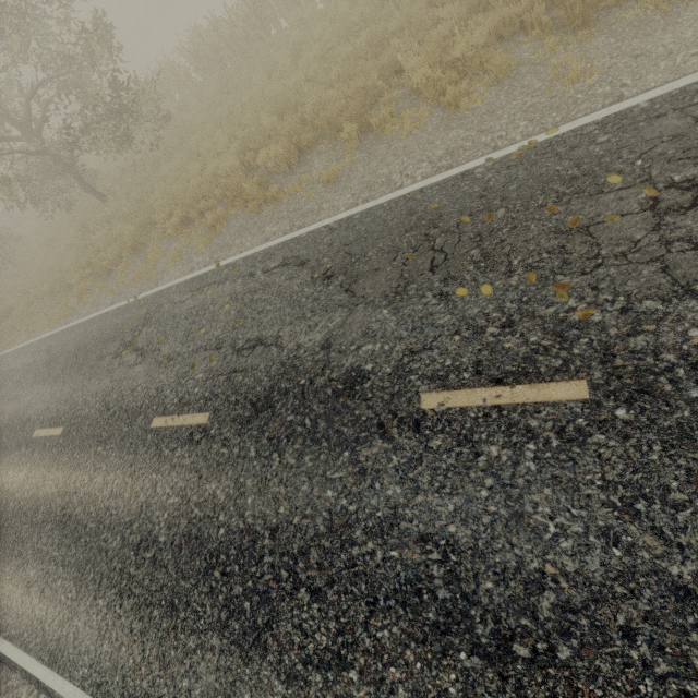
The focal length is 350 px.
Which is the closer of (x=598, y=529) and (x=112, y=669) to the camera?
(x=598, y=529)

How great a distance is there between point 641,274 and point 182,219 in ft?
35.7

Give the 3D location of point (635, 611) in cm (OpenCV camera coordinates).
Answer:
(193, 177, 235)

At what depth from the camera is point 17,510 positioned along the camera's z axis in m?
7.39

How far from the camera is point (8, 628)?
5934 mm

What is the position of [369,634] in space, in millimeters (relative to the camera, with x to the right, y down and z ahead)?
(180, 2541, 3109)

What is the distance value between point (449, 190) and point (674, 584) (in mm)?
4821

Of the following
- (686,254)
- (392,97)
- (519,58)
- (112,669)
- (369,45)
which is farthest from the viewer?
(369,45)

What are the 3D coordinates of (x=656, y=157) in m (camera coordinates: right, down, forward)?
(3.25, -2.02, 3.69)

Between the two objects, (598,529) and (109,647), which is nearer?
(598,529)

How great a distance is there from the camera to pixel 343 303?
509 centimetres

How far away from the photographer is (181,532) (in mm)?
4746

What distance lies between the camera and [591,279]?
135 inches

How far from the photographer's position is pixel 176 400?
20.1 ft

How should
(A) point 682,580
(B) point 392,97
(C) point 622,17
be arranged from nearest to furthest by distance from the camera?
(A) point 682,580, (C) point 622,17, (B) point 392,97

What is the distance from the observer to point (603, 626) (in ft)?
7.86

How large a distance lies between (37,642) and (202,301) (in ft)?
20.1

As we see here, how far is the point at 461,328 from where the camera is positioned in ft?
12.8

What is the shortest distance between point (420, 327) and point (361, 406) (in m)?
1.18

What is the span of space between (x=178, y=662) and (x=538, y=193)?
693cm

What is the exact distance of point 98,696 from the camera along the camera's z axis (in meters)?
4.39

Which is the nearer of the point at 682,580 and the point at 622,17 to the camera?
the point at 682,580
